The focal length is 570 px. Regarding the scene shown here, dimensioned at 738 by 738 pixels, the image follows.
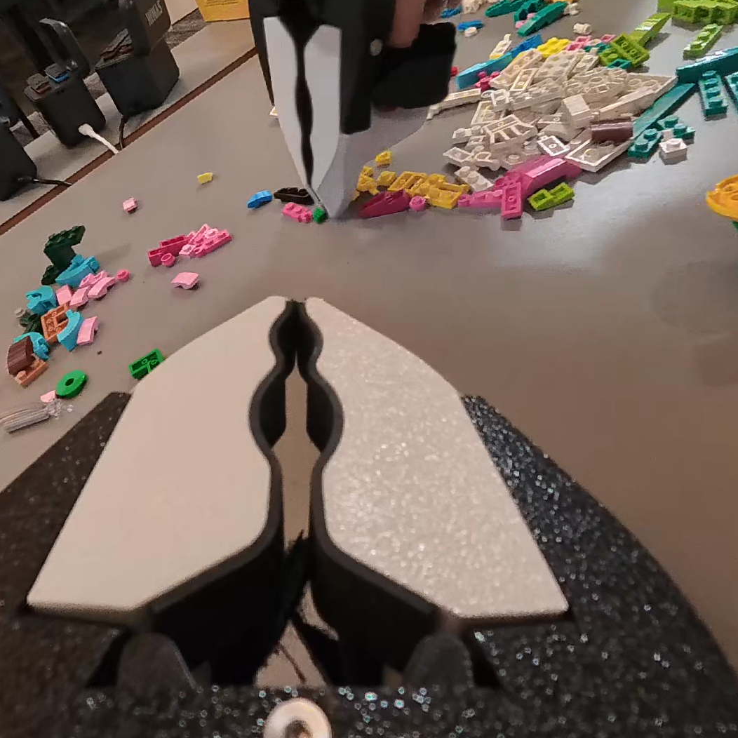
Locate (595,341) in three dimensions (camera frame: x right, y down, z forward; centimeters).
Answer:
(7.3, -1.0, 20.2)

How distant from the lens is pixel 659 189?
243 millimetres

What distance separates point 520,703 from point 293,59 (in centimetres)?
25.6

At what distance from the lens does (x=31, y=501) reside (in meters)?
0.071

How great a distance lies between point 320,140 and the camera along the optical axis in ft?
0.831

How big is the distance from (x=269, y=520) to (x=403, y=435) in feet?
0.086

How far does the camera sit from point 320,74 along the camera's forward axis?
23.3 cm

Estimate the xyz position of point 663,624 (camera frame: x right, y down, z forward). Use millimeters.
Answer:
(32, 28, 69)

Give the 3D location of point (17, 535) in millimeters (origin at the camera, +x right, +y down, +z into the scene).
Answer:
(-45, 21, 67)

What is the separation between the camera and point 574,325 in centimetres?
20.9

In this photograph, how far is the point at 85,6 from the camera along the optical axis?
328.3cm

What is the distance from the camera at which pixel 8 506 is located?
7.0cm

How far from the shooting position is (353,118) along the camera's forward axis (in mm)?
233

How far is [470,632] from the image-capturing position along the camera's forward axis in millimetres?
66
